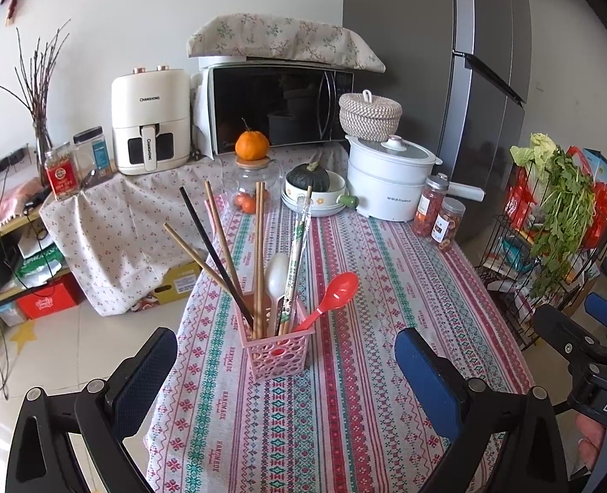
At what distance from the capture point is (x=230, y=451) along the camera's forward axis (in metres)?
0.221

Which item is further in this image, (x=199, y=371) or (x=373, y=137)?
(x=373, y=137)

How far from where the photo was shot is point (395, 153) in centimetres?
58.1

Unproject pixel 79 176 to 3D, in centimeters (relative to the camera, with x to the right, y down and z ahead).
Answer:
(-61.3, -20.3, 50.2)

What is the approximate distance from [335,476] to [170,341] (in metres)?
0.263

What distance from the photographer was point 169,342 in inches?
3.61

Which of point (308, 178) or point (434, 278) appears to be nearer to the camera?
point (434, 278)

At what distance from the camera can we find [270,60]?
1.850 ft

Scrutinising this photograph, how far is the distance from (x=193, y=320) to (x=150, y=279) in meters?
0.382

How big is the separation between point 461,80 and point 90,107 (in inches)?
47.57

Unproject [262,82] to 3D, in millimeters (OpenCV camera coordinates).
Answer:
(-103, -441, 591)

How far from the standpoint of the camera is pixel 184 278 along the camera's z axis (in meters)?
0.757

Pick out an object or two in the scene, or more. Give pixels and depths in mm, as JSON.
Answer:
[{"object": "white spoon", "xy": [275, 276], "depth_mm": 298}, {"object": "pink perforated holder", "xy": [276, 353], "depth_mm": 280}, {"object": "patterned tablecloth", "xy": [338, 414], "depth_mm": 275}, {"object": "red spoon", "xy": [334, 293], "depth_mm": 254}, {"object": "black chopstick", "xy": [217, 261], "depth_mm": 246}]

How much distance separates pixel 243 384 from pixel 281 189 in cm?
50.0

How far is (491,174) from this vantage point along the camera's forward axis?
37.46 inches

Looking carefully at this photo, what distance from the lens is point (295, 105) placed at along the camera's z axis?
69.2 cm

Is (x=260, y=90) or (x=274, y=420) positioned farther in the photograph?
(x=260, y=90)

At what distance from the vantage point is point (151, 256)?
27.03 inches
